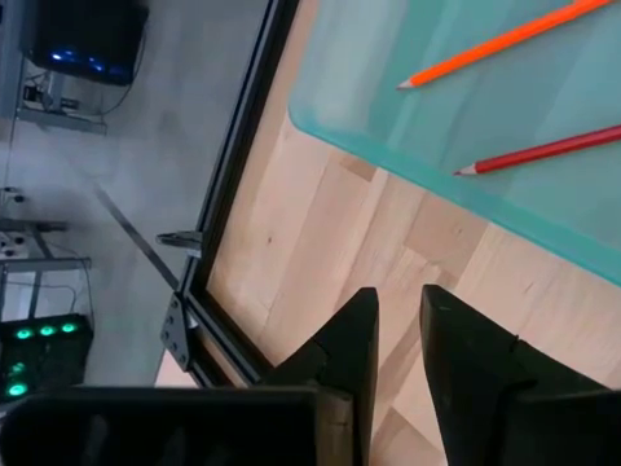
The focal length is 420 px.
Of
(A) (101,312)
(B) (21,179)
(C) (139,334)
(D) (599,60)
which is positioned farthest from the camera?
(B) (21,179)

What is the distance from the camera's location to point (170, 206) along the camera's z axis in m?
2.357

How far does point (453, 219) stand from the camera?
26.3cm

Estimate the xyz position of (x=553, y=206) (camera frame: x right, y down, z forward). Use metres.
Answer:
(0.135, -0.015, 0.220)

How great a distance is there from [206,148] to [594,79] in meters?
2.034

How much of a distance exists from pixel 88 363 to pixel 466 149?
3.549 meters

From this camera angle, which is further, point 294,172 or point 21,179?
point 21,179

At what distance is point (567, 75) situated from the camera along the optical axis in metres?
0.215

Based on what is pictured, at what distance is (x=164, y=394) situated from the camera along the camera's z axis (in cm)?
3.7

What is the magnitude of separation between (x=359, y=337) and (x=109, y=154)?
10.543ft

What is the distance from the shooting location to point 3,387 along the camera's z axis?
9.960ft

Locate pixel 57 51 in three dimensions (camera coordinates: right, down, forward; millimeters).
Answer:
(-1371, -991, 2417)

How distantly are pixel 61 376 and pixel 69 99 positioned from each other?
200.5 centimetres

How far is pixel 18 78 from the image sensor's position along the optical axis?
2534 mm

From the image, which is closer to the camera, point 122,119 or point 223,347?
point 223,347

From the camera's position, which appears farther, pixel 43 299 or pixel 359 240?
pixel 43 299

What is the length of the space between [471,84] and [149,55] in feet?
8.773

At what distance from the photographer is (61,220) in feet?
11.846

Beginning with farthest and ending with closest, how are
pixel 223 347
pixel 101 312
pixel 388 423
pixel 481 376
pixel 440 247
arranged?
pixel 101 312, pixel 223 347, pixel 388 423, pixel 440 247, pixel 481 376

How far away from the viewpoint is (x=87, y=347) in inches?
126.17

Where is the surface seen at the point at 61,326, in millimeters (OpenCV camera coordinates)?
(-1746, 664, 3109)

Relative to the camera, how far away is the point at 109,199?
294.1cm

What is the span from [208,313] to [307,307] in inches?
4.87
